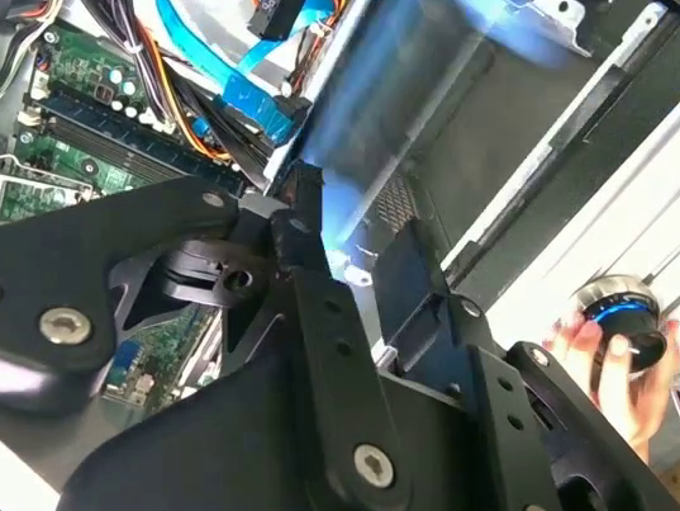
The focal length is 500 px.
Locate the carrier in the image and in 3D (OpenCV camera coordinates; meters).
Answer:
(394, 66), at (0.019, -0.066, 0.175)

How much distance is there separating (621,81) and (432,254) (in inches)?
3.58

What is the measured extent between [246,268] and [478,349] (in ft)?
0.168

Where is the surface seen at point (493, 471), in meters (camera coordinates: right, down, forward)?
(0.022, 0.031, 0.073)

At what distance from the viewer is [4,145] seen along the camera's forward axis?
1.105 ft

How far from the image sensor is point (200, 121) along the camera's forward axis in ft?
0.948

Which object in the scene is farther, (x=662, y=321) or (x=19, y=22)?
(x=662, y=321)

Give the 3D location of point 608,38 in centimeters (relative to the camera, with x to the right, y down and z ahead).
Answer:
(8.4, -6.8, 15.8)

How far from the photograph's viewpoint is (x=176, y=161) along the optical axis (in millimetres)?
317

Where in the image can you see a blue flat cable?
[181, 33]

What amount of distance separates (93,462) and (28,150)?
34.6 centimetres

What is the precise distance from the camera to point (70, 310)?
6.6 cm

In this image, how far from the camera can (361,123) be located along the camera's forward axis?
0.185 meters

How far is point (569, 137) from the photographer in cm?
17.5

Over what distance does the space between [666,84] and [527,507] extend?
0.150 meters

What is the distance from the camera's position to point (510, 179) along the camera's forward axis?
186mm

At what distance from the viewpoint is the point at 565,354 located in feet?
1.362

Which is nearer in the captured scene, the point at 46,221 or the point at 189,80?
the point at 46,221

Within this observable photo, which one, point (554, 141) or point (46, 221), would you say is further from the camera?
point (554, 141)
